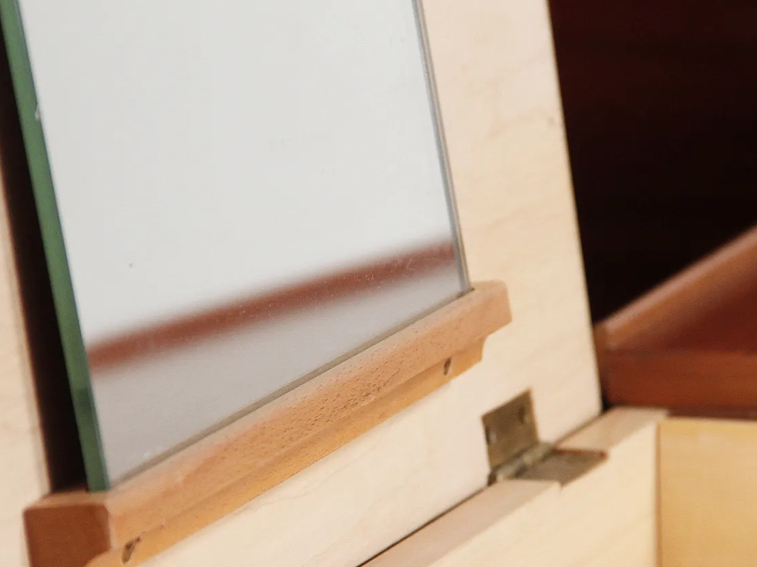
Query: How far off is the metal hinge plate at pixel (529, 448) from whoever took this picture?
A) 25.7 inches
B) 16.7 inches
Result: A)
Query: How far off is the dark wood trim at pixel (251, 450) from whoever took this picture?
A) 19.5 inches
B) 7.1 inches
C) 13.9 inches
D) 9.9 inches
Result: A)
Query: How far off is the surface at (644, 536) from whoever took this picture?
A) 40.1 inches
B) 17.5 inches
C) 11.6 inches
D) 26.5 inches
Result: D)
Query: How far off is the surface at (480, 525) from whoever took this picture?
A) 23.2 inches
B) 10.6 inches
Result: A)
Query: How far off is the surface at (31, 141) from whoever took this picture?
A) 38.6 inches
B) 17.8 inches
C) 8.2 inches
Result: B)
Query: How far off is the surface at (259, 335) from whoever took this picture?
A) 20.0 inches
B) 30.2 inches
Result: A)
